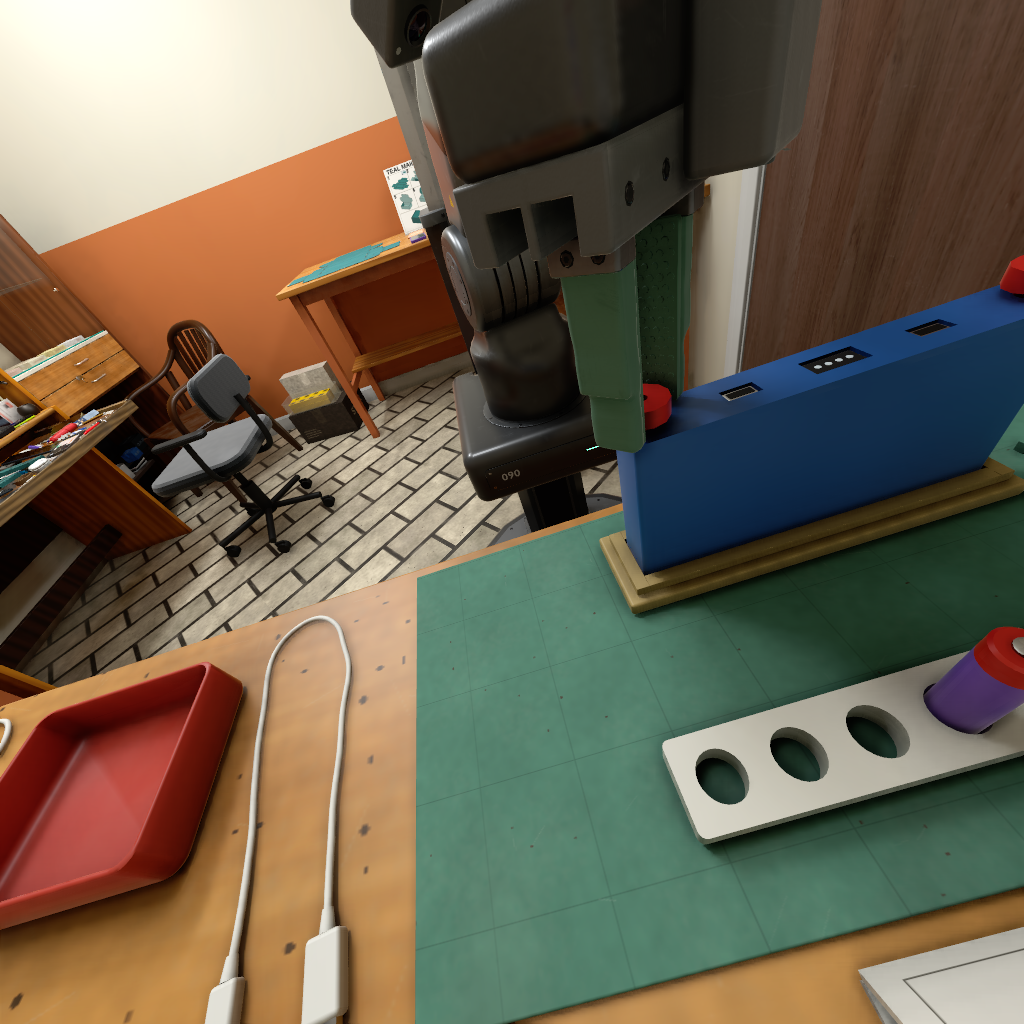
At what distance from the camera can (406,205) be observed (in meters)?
2.03

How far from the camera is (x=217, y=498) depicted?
7.739ft

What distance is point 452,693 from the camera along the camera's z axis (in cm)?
24.2

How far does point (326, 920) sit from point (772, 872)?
189 millimetres

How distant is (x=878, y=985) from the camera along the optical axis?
0.13 metres

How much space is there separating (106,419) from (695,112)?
217.7cm

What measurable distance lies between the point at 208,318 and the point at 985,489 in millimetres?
3114

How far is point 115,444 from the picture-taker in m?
2.42

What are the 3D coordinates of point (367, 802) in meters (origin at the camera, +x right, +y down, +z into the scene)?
(-0.077, 0.155, 0.214)

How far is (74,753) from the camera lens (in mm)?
283

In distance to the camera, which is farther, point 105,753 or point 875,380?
point 105,753

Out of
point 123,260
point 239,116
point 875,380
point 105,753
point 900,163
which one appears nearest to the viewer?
point 875,380

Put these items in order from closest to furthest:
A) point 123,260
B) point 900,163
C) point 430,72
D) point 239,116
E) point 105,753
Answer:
point 430,72 < point 105,753 < point 900,163 < point 239,116 < point 123,260

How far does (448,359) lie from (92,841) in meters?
2.75

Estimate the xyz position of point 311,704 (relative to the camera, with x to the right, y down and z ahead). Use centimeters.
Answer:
(-13.3, 12.8, 26.6)

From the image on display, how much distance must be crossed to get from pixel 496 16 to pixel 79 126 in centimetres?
302.2

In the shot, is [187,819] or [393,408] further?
[393,408]

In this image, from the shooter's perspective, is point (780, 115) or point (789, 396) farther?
point (789, 396)

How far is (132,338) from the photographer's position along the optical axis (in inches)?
91.21

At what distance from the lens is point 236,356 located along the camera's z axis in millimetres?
2470

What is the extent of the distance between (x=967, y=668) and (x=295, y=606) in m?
1.73

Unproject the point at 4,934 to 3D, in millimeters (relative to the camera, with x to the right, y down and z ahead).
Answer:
(-274, 228, 216)

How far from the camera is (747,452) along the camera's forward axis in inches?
7.69
